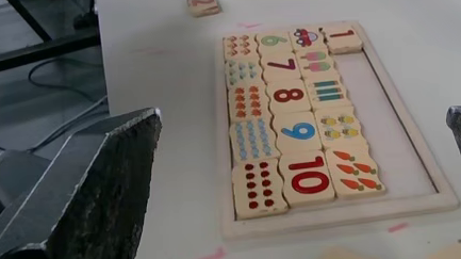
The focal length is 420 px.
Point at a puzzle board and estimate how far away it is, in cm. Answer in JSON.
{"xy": [410, 179], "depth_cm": 23.6}
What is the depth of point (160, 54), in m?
0.36
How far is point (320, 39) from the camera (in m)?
0.35
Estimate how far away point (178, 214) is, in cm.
23.1
